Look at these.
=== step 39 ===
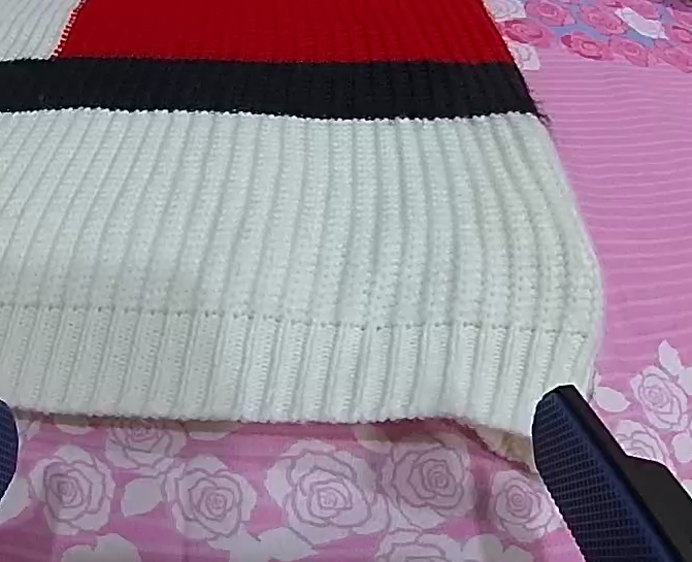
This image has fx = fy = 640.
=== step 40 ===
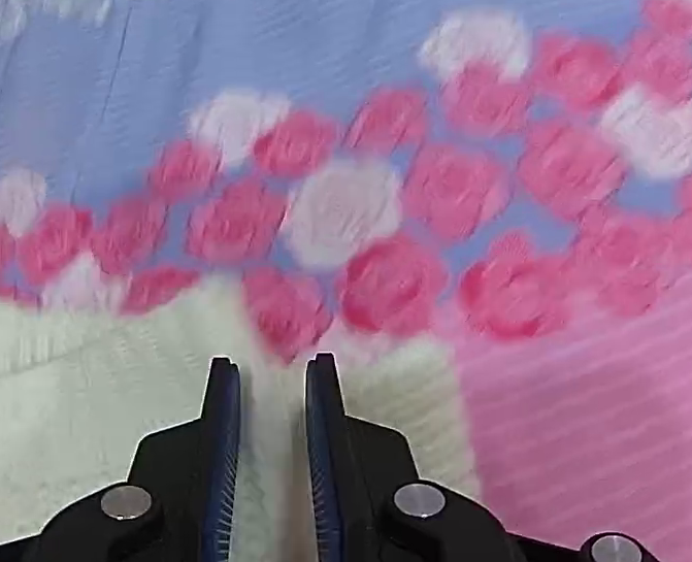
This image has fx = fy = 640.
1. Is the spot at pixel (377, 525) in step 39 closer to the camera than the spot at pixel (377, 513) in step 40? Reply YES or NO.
NO
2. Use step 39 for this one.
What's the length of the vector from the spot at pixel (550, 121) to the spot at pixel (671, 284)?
10.6 cm
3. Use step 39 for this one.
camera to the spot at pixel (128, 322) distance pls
18.7 cm
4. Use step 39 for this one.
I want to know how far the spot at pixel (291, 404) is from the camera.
17.9 cm
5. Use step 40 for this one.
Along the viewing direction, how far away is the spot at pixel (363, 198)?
19.3 cm
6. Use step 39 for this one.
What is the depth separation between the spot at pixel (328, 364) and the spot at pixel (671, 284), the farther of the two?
4.7 cm
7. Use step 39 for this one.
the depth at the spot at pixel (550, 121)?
29.5 cm
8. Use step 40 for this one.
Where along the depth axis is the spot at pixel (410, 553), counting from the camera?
7.9 cm
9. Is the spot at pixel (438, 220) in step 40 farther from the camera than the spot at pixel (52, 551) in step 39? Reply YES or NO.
YES
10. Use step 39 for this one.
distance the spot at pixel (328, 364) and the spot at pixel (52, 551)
9.5 cm
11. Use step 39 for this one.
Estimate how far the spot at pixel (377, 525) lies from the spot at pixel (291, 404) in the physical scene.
4.2 cm
